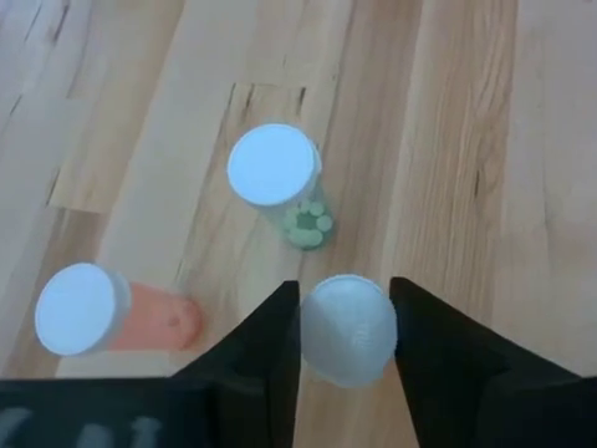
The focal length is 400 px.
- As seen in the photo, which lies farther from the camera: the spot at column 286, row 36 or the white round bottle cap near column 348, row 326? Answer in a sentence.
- Between the spot at column 286, row 36 and the white round bottle cap near column 348, row 326, the object deeper in the scene is the spot at column 286, row 36.
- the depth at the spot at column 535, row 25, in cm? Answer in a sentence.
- The camera sees the spot at column 535, row 25 at a depth of 18.2 cm.
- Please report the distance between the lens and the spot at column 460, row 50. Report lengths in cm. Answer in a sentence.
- The z-distance from the camera to the spot at column 460, row 50 is 18.6 cm.
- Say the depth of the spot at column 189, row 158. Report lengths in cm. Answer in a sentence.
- The camera is separated from the spot at column 189, row 158 by 19.9 cm.
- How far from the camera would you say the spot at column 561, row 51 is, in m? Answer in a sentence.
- The estimated depth of the spot at column 561, row 51 from the camera is 0.175 m.
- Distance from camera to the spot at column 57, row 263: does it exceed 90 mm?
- Yes.
